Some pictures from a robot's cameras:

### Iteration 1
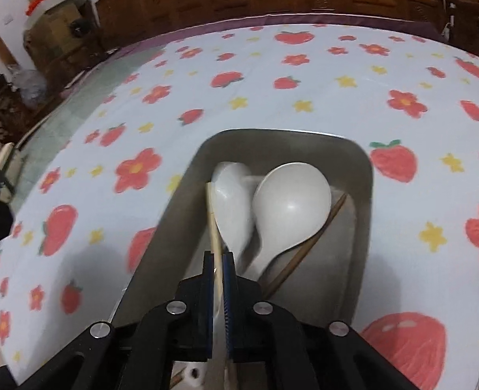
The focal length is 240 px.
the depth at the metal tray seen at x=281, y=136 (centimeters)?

17.5 cm

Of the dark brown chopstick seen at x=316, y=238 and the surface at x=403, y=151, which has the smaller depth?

the dark brown chopstick seen at x=316, y=238

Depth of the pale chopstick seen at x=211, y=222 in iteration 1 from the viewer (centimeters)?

17.4 cm

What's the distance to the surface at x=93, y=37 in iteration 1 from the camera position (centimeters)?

127.7 cm


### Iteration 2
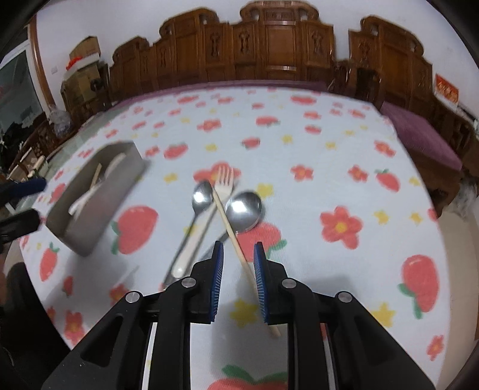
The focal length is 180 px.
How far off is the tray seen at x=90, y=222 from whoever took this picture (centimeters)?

19.5 cm


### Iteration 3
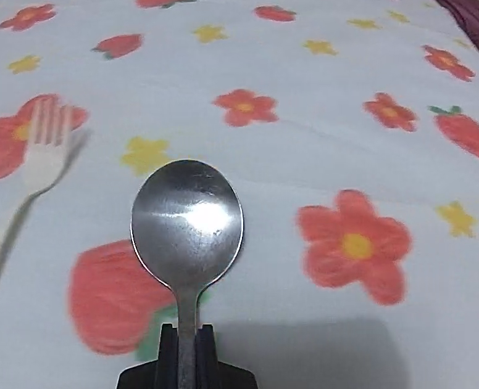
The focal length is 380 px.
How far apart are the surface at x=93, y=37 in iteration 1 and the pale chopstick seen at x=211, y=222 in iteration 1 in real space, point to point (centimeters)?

192.9 cm

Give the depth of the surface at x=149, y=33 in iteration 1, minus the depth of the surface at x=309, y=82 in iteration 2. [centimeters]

30.2 cm

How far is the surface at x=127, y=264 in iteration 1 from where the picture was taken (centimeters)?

19.7 cm

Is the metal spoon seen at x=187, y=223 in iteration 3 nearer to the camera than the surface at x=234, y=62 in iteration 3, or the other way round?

the metal spoon seen at x=187, y=223 in iteration 3

